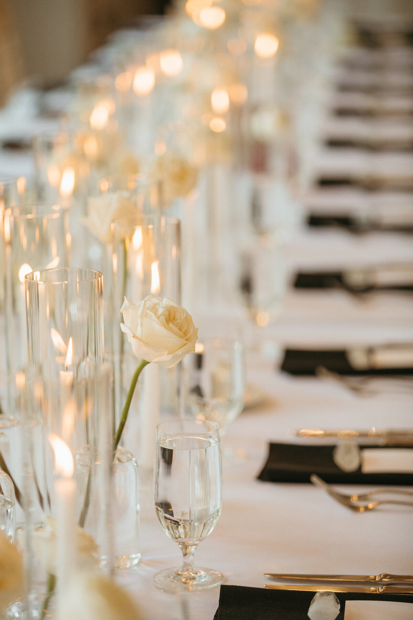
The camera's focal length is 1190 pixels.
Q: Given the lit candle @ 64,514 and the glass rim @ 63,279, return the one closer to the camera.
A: It's the lit candle.
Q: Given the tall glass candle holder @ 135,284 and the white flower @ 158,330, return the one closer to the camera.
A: It's the white flower.
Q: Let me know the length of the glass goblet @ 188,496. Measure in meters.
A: around 0.167 meters
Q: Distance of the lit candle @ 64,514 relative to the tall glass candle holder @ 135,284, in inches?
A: It's about 19.2 inches.
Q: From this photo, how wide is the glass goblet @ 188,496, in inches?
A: Maybe 2.5 inches.
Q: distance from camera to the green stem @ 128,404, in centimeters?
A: Maybe 119.9 centimeters.
